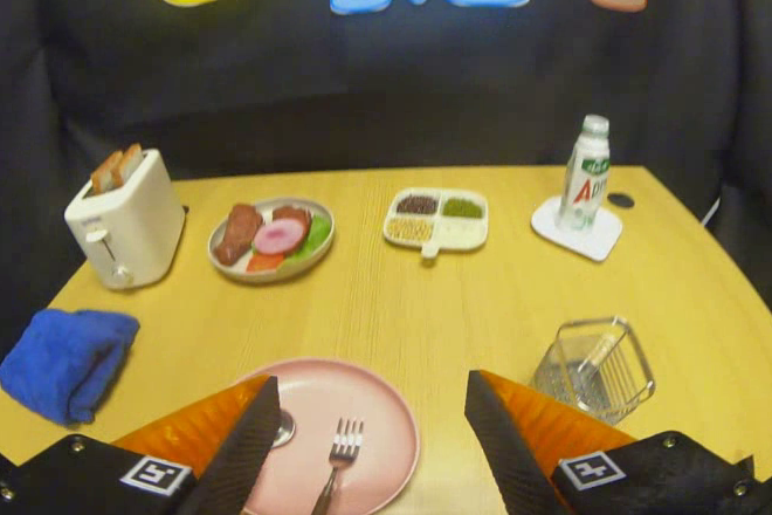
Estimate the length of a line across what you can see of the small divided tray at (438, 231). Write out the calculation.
Actual size ≈ 15.6 cm
Edges: (384, 222), (488, 222)
Apparent size = 488 - 384 = 104 px
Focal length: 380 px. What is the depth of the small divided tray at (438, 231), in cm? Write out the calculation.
Distance from the camera = focal length · actual size / apparent size = 380 · 15.6 / 104 = 57.0 cm
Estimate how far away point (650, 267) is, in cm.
43.5
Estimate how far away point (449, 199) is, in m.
0.62
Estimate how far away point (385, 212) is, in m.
0.62
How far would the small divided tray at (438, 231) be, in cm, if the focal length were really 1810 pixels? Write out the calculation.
Distance from the camera = focal length · actual size / apparent size = 1810 · 15.6 / 104 = 271.5 cm
